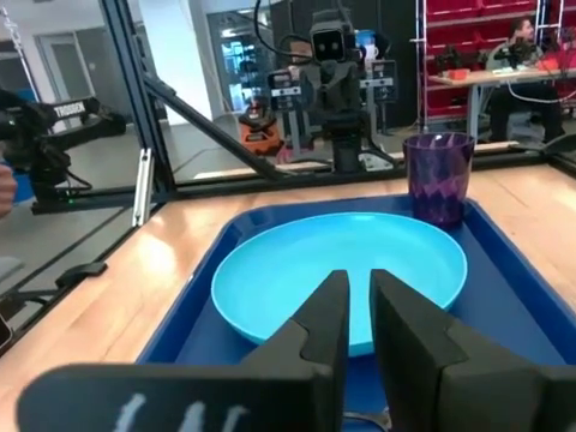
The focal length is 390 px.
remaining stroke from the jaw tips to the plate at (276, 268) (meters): 0.292
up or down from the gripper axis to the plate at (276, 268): down
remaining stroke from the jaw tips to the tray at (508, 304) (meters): 0.207
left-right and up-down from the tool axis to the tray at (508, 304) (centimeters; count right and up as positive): (16.2, -14.2)
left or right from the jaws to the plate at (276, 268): left
